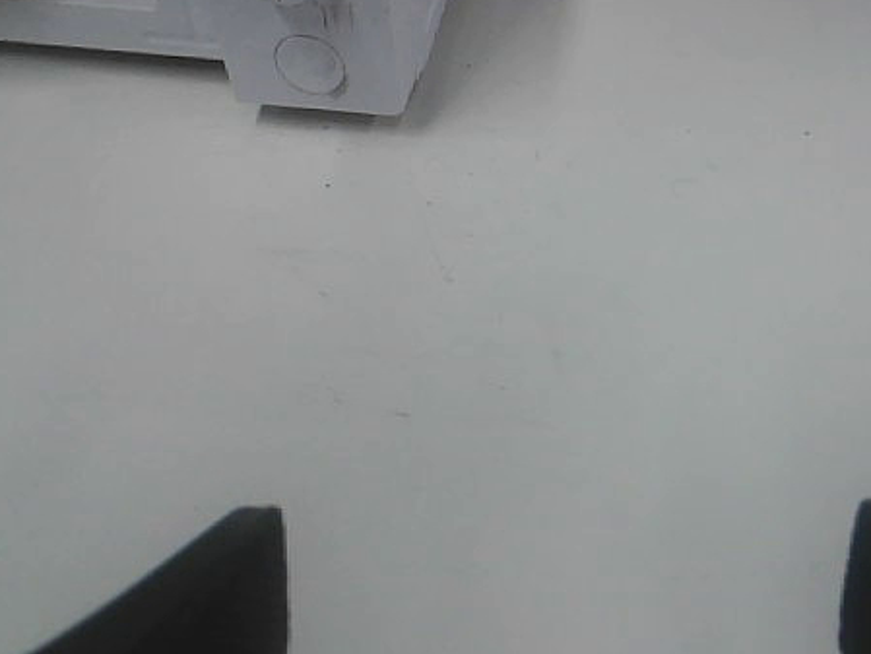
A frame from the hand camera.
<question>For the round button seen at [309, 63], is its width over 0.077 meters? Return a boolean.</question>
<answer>False</answer>
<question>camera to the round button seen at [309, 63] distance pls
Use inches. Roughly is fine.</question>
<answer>20 inches</answer>
